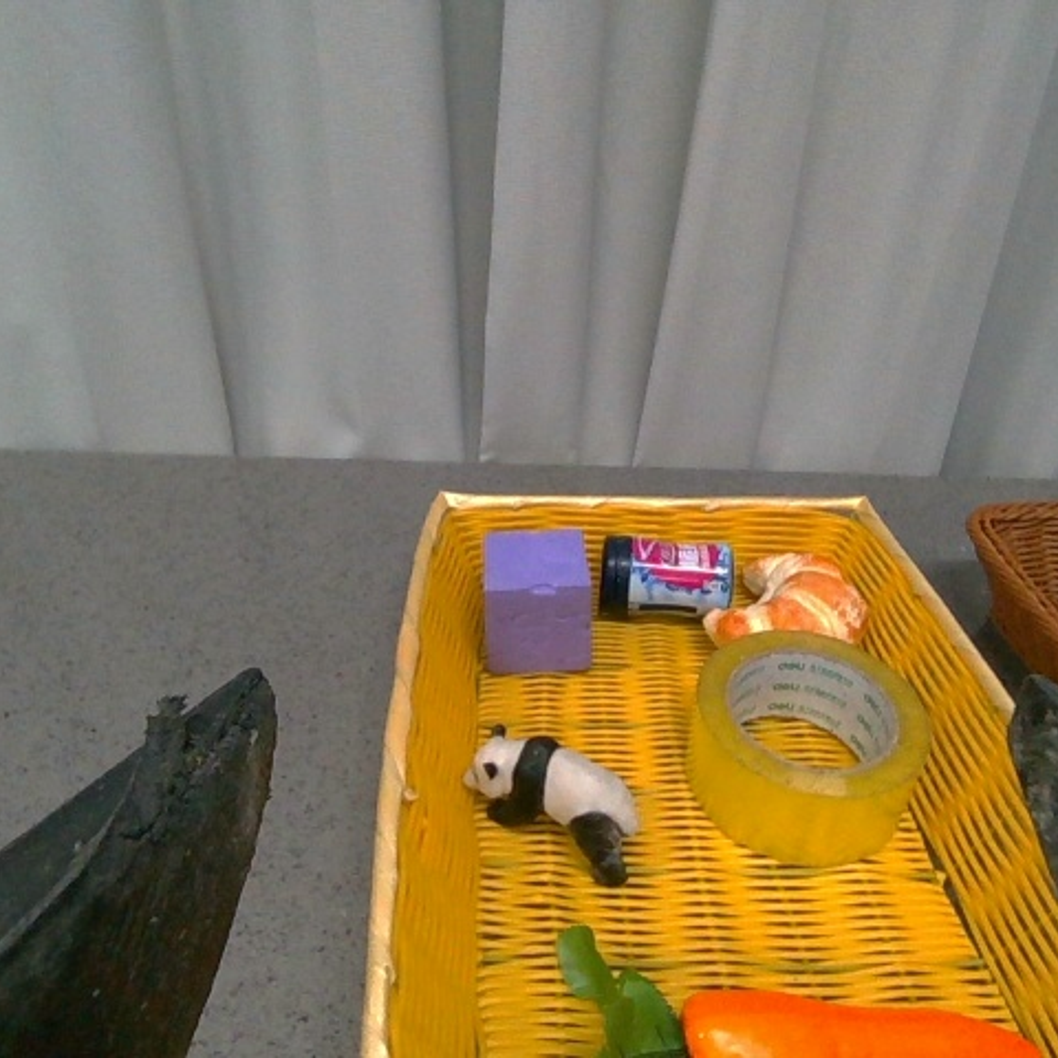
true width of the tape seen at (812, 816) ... 0.100 m
